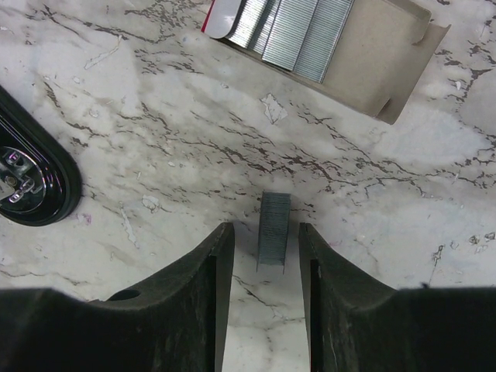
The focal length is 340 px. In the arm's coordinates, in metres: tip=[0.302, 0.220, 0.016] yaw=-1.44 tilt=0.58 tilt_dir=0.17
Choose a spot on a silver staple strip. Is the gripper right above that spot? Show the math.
Silver staple strip: at (332, 25)
Where the gripper would land: (268, 230)
Gap right in the image ≈ 0.026 m
Gap up in the image ≈ 0.082 m
Image right, in the arm's axes = (cos(yaw), sin(yaw)) = (cos(-1.44), sin(-1.44)) = (0.130, -0.991)
Image up, in the arm's axes = (-sin(yaw), cos(yaw)) = (0.991, 0.130)
Move = gap right × image right + gap up × image up = 0.026 × (0.130, -0.991) + 0.082 × (0.991, 0.130) = (0.085, -0.015) m
Target = tip + move = (0.302, 0.220) + (0.085, -0.015) = (0.387, 0.205) m
Length of the move = √(0.085² + (-0.015)²) = 0.086 m
Lined up (within 0.02 m)? 0.086 ≥ 0.02, so no
